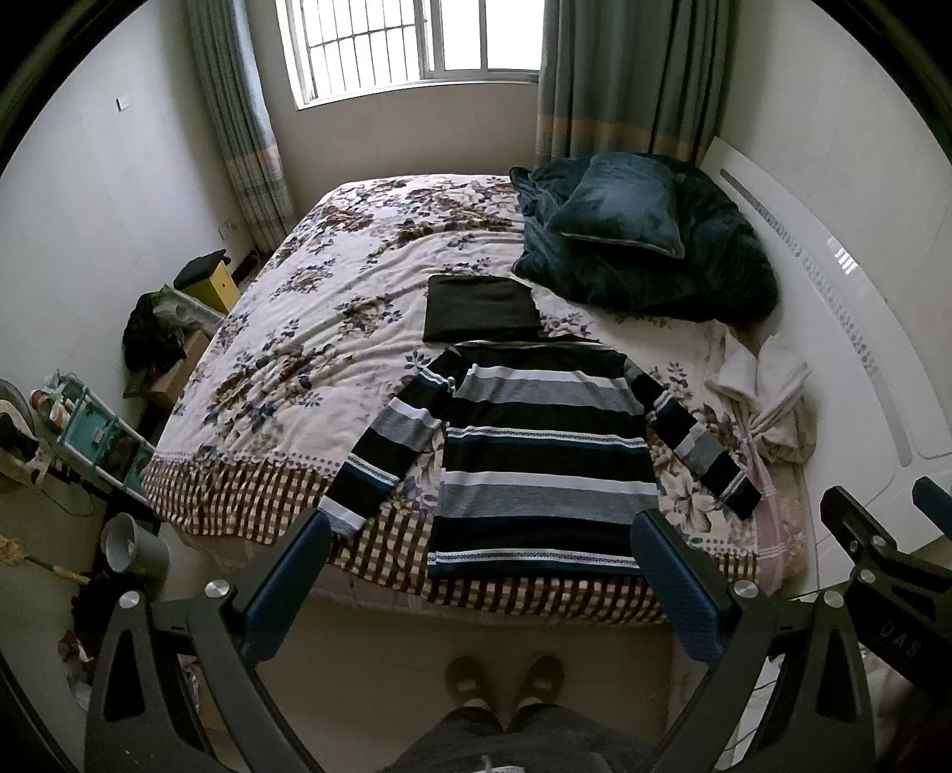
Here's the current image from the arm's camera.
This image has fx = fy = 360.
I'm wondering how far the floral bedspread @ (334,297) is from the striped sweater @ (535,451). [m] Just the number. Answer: 0.724
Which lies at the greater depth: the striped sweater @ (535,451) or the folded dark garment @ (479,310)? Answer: folded dark garment
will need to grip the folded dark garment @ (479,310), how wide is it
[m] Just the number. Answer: 0.295
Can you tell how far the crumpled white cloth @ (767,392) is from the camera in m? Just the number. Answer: 0.711
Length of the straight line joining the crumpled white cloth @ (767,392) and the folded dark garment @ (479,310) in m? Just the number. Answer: 0.788
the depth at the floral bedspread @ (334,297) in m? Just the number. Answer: 0.976
